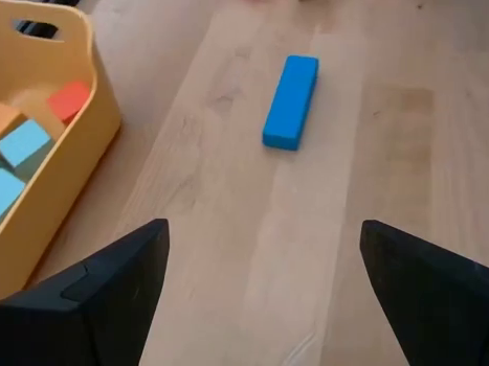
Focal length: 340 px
[request] Looking from the camera, where would a wedge on the blue brick seen at x=288, y=113 stop it from drifting sideways into the orange brick seen at x=67, y=100, right or left?
Options: left | right
[reply] left
[request] Sweeping your eyes across this photo in one direction, from which side, left or right, should you start so that the orange brick seen at x=67, y=100 is seen before the blue brick seen at x=288, y=113?
Options: left | right
[reply] left
